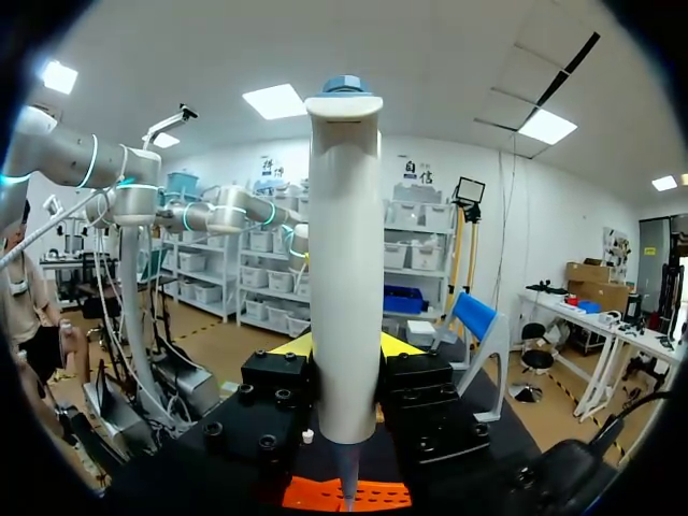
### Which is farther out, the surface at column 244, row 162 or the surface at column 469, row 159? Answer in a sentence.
It's the surface at column 244, row 162.

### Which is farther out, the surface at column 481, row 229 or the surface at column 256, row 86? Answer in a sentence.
It's the surface at column 481, row 229.

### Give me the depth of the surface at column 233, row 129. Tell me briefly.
Looks like 2.64 metres.

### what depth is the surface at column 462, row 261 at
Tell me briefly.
About 2.47 metres from the camera.

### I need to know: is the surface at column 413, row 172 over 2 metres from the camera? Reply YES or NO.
YES

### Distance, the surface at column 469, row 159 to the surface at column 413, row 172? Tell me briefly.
Approximately 0.81 metres.

